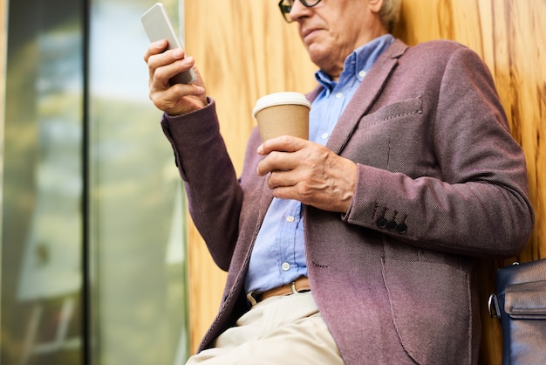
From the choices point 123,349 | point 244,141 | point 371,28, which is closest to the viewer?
point 371,28

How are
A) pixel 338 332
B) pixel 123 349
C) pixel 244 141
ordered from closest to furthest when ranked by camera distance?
pixel 338 332 → pixel 244 141 → pixel 123 349

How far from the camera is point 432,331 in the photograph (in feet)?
3.61

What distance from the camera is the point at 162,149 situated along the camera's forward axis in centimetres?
284

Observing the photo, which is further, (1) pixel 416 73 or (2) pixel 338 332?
(1) pixel 416 73

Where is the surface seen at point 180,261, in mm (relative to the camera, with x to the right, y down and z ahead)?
(-391, 332, 2666)

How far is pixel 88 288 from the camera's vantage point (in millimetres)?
3066

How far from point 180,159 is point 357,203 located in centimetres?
50

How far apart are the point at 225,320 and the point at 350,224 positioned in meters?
0.36

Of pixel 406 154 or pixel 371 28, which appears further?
pixel 371 28

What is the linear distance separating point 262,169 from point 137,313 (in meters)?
1.84

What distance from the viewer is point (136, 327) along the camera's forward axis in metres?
2.82

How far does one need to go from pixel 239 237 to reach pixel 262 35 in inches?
39.5

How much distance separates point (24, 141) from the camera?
10.9ft

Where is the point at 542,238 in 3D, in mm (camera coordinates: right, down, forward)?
(553, 115, 1297)

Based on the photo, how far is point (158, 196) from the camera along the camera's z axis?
280 centimetres

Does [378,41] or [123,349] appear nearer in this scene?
[378,41]

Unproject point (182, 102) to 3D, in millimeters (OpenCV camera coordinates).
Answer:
(-204, -180, 1432)

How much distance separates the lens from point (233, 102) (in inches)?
90.8

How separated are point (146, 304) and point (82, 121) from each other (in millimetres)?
1043

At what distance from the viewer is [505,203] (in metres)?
1.17

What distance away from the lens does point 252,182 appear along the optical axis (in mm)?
1570

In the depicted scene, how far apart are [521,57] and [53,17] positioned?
2669 mm
